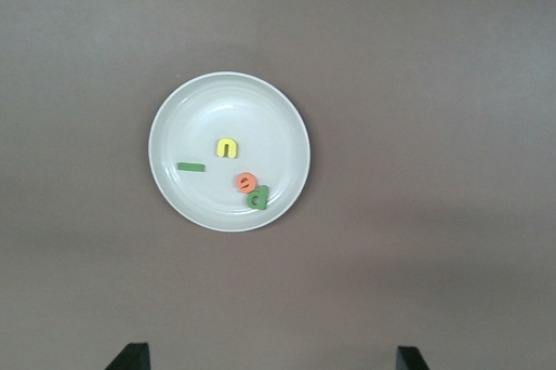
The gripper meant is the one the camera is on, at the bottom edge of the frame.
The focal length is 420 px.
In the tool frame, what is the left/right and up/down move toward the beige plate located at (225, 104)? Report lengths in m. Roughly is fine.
Shift 0.08 meters left and 0.14 meters up.
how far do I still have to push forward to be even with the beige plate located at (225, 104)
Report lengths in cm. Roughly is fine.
Approx. 37 centimeters.
